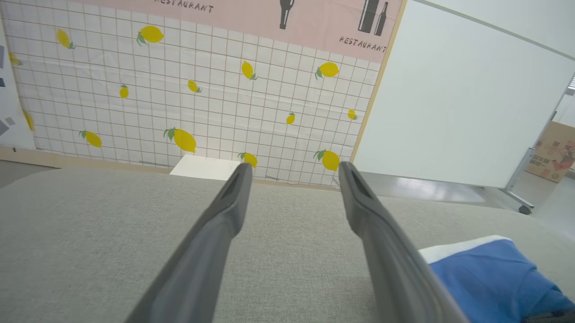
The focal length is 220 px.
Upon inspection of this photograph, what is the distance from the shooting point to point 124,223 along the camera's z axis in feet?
0.841

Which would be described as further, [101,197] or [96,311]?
[101,197]

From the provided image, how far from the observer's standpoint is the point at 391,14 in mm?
714

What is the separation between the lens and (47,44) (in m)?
0.655

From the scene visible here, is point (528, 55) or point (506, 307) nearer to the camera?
point (506, 307)

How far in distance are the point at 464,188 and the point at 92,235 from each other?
174.4 centimetres

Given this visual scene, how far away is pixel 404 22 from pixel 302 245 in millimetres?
980

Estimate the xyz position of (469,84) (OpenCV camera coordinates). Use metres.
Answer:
(0.856, -0.318, 0.993)

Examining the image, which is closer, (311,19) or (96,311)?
(96,311)

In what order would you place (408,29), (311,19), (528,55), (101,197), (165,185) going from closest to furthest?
(101,197) < (165,185) < (311,19) < (408,29) < (528,55)

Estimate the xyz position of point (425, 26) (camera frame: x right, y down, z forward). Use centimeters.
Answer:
(56.8, -51.6, 87.5)

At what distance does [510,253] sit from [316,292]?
192mm

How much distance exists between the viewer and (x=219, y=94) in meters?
0.773

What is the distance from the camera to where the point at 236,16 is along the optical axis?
2.224 ft

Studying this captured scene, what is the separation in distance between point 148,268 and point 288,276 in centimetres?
14.0

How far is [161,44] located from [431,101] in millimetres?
1136

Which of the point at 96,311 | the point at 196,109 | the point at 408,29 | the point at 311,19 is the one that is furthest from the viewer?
the point at 408,29

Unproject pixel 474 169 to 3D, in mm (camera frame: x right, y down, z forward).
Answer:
(1070, 101, 1212)

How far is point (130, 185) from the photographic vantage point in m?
0.330

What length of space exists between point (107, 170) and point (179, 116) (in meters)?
0.469

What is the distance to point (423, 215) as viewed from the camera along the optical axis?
39.8 centimetres

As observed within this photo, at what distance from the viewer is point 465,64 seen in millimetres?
952

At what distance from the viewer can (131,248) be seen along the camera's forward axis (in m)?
0.227
